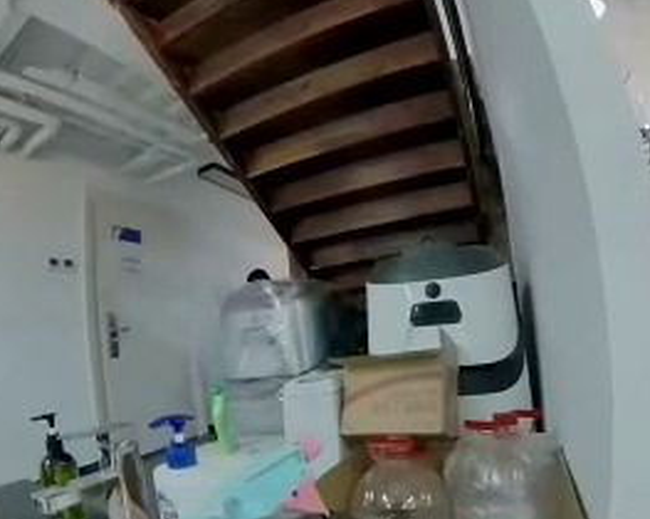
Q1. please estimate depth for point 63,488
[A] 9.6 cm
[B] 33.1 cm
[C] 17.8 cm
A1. B

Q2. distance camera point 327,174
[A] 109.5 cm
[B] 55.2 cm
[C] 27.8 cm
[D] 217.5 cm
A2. D

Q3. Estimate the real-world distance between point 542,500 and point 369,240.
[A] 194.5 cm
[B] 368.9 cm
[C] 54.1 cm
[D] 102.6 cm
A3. A

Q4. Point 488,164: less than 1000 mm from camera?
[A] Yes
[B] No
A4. B

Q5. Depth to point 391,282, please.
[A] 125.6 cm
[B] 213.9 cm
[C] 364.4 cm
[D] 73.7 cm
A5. A

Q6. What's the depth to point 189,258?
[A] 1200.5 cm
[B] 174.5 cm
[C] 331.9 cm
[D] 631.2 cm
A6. C

